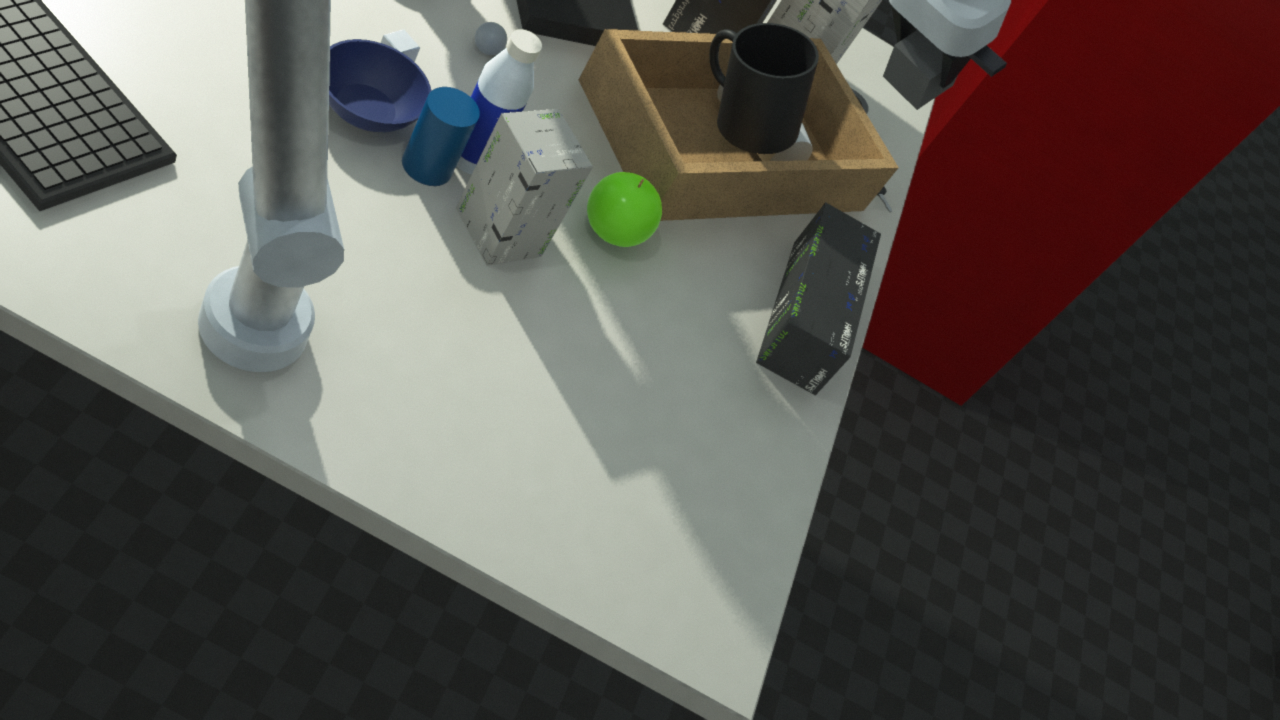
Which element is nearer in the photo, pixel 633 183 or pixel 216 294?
pixel 216 294

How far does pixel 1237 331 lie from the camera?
139.55 inches

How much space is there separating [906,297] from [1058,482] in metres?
0.539

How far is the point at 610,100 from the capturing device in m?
1.458

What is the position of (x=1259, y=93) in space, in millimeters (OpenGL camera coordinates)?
(1017, 438, -2262)

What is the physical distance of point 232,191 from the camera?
1218mm

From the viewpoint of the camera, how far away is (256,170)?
3.182 ft

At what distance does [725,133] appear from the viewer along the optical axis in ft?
4.790

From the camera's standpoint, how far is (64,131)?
3.799 ft

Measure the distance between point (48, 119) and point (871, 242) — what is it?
797mm

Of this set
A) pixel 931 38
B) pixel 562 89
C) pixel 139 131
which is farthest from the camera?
pixel 562 89

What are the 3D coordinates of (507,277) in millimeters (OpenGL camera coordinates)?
(-125, 78, -1295)

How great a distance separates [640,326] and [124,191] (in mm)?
480

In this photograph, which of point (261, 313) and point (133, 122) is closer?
point (261, 313)

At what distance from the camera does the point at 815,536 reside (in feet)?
8.339

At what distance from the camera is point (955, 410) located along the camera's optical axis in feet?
9.542

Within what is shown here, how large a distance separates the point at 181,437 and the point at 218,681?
1.314ft
